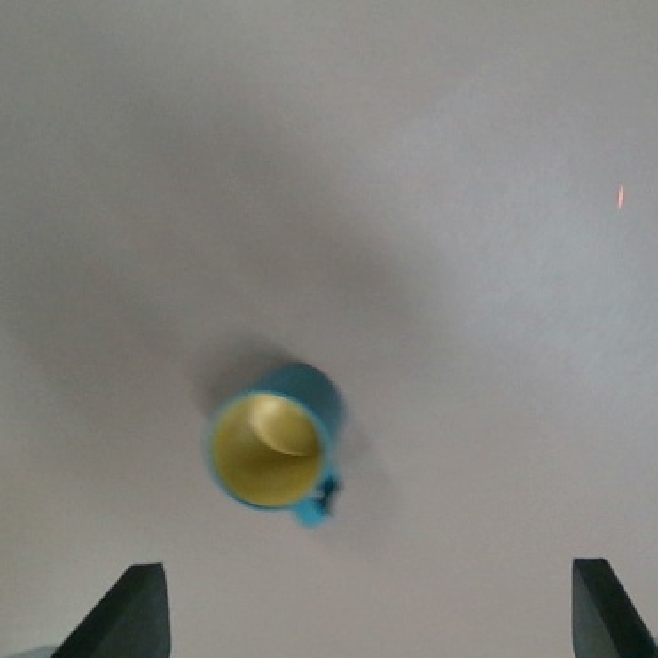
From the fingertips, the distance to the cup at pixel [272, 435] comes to 14.9 in.
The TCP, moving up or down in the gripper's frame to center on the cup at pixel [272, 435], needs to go 2.7 in down.
